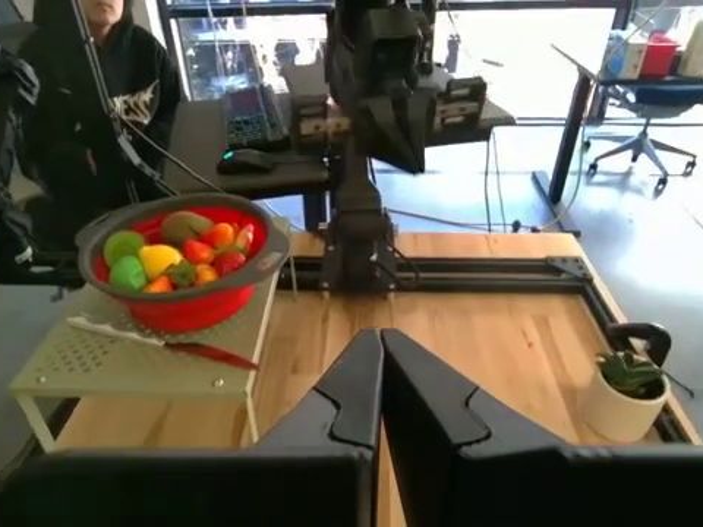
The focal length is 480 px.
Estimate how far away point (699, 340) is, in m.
1.869
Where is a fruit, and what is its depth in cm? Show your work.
Location: (123, 243)
Edge pixels: (102, 255), (141, 236)
Apparent span = sqrt((141 - 102)**2 + (255 - 236)**2) = 43 px
Actual span ~ 4.6 cm
Depth = focal length * actual span / apparent span = 480 * 4.6 / 43 = 51.3 cm
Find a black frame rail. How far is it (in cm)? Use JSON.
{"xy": [557, 275], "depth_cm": 79.3}
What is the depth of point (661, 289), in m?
2.141
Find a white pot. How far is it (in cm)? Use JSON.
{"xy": [618, 416], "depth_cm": 53.1}
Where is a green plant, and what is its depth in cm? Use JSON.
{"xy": [631, 374], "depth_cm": 53.2}
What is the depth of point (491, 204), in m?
2.801
